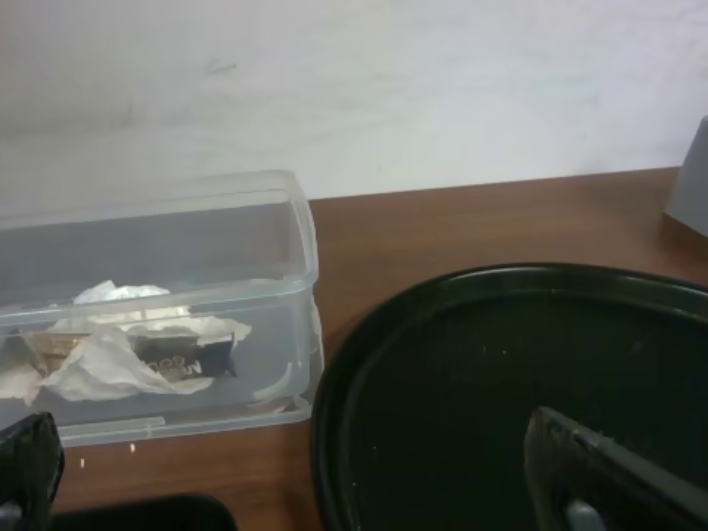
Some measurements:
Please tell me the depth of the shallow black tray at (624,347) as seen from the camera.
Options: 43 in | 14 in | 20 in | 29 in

14 in

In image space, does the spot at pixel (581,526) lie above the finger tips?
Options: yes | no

no

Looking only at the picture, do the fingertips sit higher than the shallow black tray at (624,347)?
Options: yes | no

no

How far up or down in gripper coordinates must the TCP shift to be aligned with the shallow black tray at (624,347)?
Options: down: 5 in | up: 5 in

down: 5 in

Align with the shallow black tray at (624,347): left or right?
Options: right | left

right

